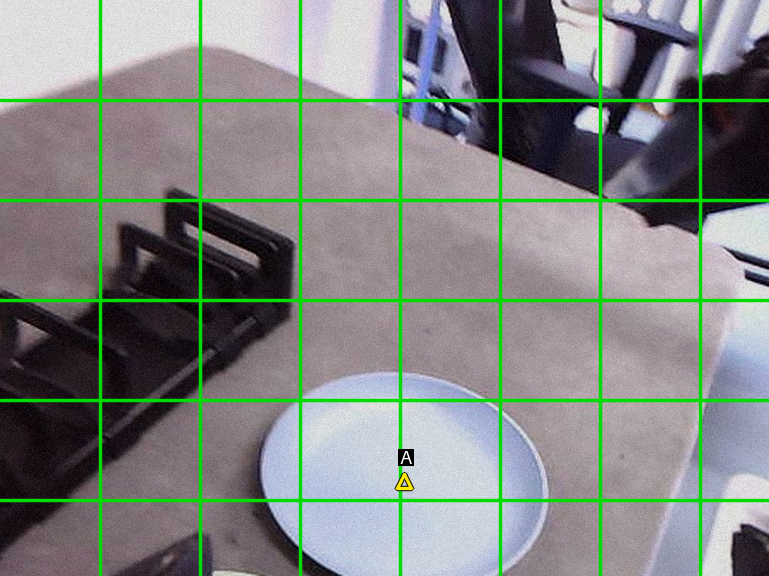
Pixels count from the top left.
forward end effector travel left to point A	38.8 cm
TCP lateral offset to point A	Left 5.0 cm
